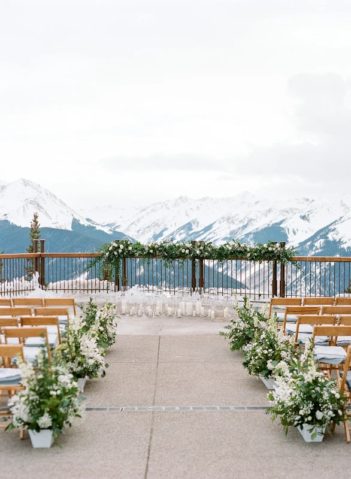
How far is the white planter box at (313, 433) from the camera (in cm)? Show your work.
Edge pixels: (297, 428), (325, 430)
Real size ≈ 24.5 cm
Apparent size = √((325 - 297)² + (430 - 428)²) = 28 px
Focal length ≈ 530 px
Depth = focal length × real size / apparent size = 530 × 24.5 / 28 = 463.8 cm
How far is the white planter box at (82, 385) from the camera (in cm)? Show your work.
Edge pixels: (81, 377), (81, 393)
Real size ≈ 17.4 cm
Apparent size = 393 - 377 = 16 px
Depth = focal length × real size / apparent size = 530 × 17.4 / 16 = 576.4 cm
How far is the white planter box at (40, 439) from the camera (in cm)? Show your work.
Edge pixels: (30, 438), (53, 438)
Real size ≈ 19.8 cm
Apparent size = 53 - 30 = 23 px
Depth = focal length × real size / apparent size = 530 × 19.8 / 23 = 456.3 cm
